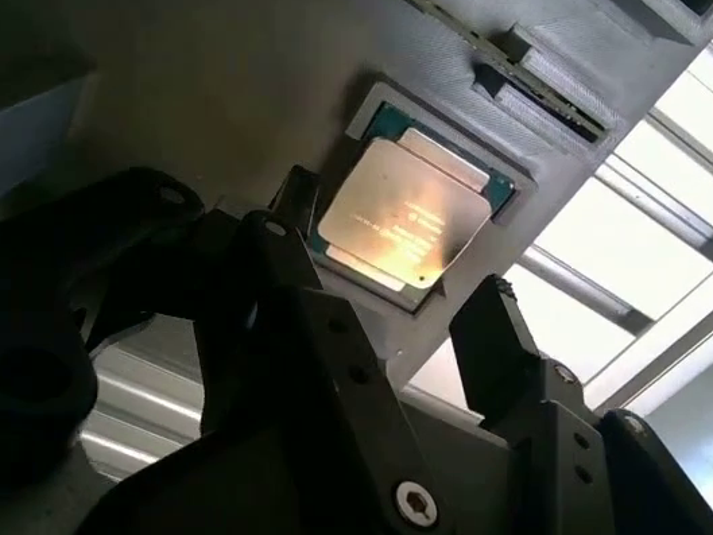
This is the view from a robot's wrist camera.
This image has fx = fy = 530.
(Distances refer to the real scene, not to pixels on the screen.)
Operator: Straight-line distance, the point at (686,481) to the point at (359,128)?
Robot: approx. 0.113 meters
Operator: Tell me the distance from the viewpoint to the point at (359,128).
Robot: approx. 0.149 meters
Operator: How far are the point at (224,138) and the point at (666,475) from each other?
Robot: approx. 0.142 meters
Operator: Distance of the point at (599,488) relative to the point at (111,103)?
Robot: approx. 0.158 meters
